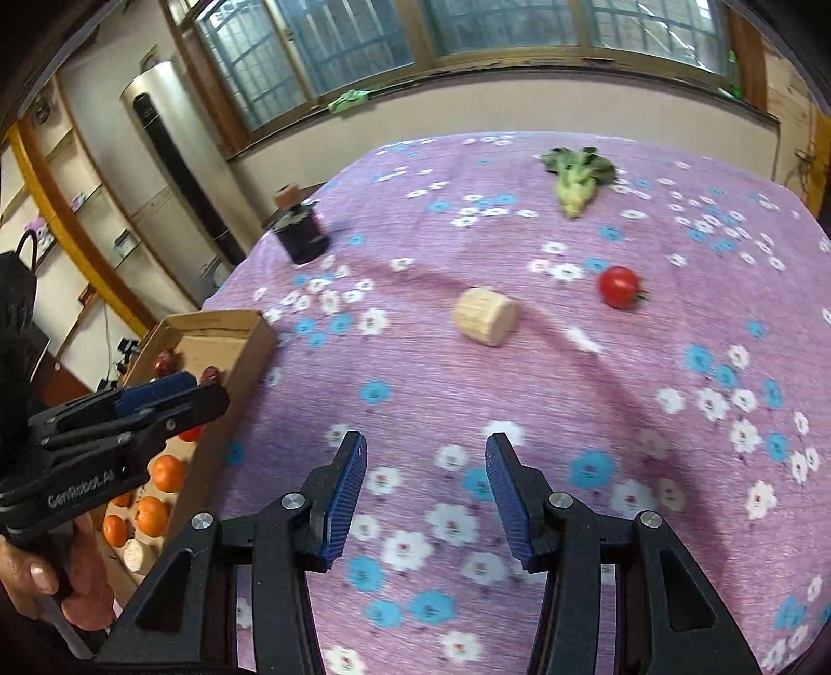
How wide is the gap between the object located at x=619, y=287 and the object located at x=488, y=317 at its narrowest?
about 0.063 meters

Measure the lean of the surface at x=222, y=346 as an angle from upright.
about 84 deg

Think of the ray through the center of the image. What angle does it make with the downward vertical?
about 43 deg

